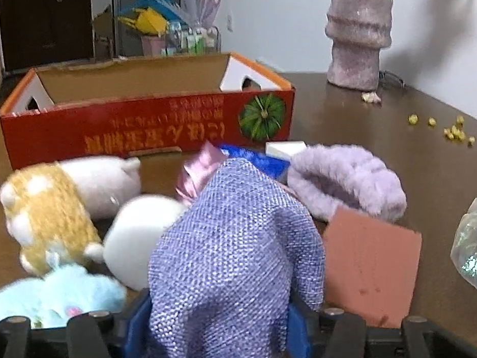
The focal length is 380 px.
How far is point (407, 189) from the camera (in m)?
0.377
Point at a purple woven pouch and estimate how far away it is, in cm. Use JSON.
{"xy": [231, 266], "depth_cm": 12.5}
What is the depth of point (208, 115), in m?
0.407
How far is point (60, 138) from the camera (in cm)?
37.0
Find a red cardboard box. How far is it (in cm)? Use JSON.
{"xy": [147, 123], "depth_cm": 39.1}
